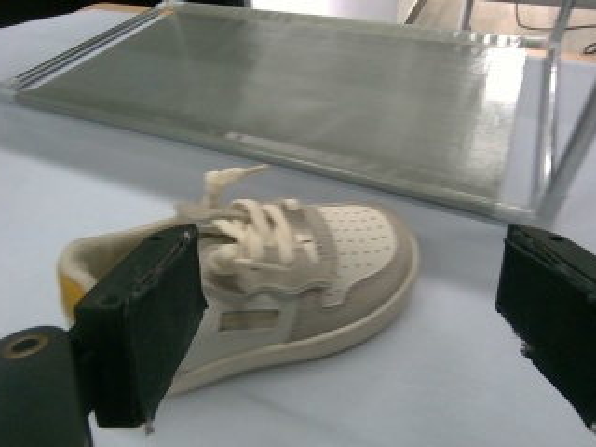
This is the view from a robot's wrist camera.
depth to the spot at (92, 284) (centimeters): 13.8
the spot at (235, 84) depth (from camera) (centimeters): 38.1
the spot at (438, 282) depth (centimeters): 21.6
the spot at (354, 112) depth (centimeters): 33.4
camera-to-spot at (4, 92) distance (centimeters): 39.2
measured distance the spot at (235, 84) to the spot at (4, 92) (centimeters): 22.0
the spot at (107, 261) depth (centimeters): 16.3
